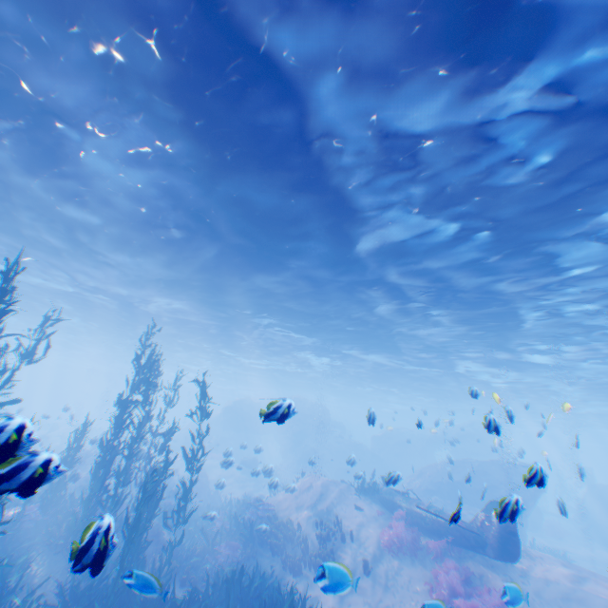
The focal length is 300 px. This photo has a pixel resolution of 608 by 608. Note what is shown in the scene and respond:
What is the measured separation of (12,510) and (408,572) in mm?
15167

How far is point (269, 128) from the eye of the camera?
790 centimetres

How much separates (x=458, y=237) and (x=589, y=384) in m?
25.4

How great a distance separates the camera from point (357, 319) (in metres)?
19.3

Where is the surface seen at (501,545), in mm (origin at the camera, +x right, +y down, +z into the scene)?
(6996, 8581, 10789)

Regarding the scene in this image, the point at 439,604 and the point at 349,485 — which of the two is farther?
the point at 349,485

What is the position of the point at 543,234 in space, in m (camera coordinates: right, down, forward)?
(7.93, -2.31, 10.05)

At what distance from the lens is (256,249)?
525 inches

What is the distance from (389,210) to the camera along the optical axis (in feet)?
32.9

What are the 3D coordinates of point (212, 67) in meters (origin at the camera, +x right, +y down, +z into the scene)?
(-2.03, -5.23, 6.73)

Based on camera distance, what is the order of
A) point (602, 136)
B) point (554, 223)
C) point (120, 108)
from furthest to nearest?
1. point (554, 223)
2. point (120, 108)
3. point (602, 136)

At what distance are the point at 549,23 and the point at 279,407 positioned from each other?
27.0 ft

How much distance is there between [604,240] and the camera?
32.6 ft

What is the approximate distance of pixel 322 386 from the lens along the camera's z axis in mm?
46625

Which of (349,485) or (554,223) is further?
(349,485)

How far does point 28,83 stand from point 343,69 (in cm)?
788

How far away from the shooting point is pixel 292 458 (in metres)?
34.7

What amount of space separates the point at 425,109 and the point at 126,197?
10296 millimetres

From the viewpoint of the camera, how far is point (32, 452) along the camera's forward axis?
2.91m

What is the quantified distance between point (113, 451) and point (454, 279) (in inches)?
608

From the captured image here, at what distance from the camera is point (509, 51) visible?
5.74 m

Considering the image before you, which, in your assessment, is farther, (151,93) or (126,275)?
(126,275)

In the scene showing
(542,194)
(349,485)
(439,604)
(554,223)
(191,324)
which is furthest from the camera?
(191,324)
